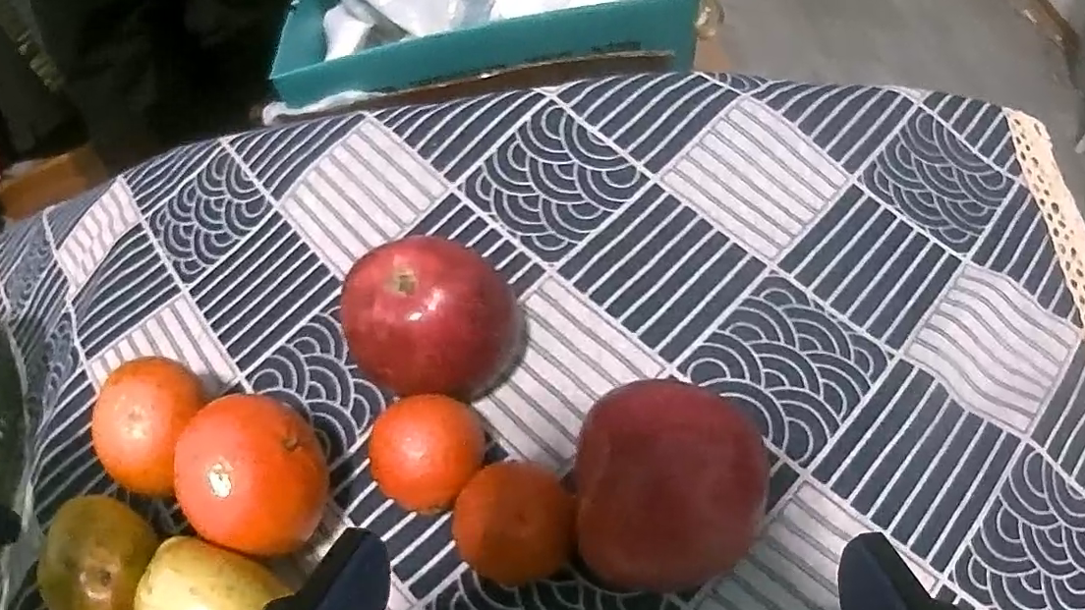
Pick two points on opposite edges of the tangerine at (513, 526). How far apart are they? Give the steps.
Real size ≈ 4.5 cm
Edges: (513, 460), (513, 586)
Size in the image = 586 − 460 = 126 px
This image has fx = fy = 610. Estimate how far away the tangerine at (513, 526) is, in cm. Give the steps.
Depth = focal length × real size / size in the image = 610 × 4.5 / 126 = 21.8 cm
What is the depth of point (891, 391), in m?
0.246
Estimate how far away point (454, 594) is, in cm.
22.1
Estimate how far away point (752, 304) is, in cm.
27.2
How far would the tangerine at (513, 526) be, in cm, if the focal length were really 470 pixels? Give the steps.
Depth = focal length × real size / size in the image = 470 × 4.5 / 126 = 16.8 cm
